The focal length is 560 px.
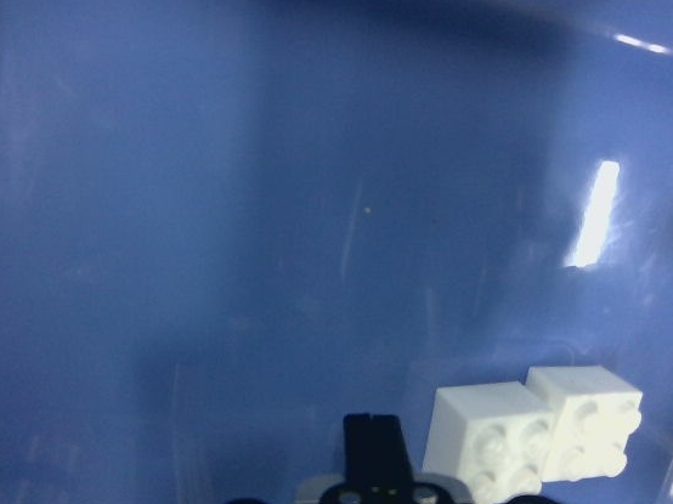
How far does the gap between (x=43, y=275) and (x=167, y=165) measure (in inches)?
1.55

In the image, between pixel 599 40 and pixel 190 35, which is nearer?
pixel 190 35

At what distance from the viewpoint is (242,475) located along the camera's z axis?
16.9 centimetres

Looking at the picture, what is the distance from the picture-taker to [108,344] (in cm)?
14.3

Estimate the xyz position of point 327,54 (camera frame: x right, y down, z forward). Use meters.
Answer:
(-0.002, -0.050, 0.141)

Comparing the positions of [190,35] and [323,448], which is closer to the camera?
[190,35]

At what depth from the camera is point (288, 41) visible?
138 mm

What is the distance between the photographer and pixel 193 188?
14.0 centimetres

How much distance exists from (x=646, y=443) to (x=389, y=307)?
14.0 centimetres

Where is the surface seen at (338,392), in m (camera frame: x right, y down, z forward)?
(0.001, 0.043, 0.172)

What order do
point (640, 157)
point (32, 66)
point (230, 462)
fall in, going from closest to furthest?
1. point (32, 66)
2. point (230, 462)
3. point (640, 157)

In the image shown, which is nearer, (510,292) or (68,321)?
(68,321)

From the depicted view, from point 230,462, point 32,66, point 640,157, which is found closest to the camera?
point 32,66

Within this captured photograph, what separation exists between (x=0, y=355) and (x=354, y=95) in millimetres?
109

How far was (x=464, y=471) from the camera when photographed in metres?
0.173

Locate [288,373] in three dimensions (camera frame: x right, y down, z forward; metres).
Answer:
(-0.014, 0.035, 0.164)

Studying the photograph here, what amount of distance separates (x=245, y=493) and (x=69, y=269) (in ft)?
0.283

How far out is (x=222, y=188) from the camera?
14.2cm

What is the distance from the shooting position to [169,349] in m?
0.149

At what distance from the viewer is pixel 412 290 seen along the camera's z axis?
0.170 m

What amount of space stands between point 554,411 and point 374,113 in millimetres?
110

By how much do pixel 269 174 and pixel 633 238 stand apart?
0.427 feet

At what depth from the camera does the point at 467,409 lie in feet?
0.568
